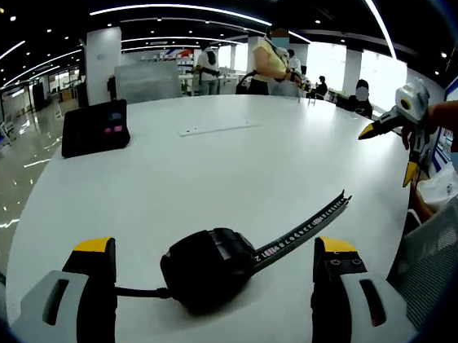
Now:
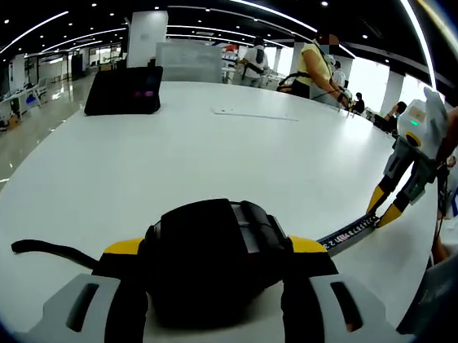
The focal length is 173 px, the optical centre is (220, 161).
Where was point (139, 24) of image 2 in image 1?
[94, 44]
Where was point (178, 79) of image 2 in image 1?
[141, 99]
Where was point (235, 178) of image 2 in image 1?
[211, 198]
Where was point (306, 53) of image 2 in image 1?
[257, 51]
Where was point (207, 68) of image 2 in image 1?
[166, 84]
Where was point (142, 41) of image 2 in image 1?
[99, 62]
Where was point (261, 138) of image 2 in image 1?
[227, 153]
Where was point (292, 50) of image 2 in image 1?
[246, 45]
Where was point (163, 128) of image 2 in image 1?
[139, 161]
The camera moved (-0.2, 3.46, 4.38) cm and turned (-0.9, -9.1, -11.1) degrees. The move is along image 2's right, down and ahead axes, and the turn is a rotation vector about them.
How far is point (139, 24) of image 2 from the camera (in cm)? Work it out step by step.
Same point in image 1: (94, 44)
Lens distortion: too large to triangulate
Depth by eye: about 358.0 cm
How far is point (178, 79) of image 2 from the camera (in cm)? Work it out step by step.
Same point in image 1: (141, 99)
Lens distortion: too large to triangulate
Depth by eye: about 100.6 cm
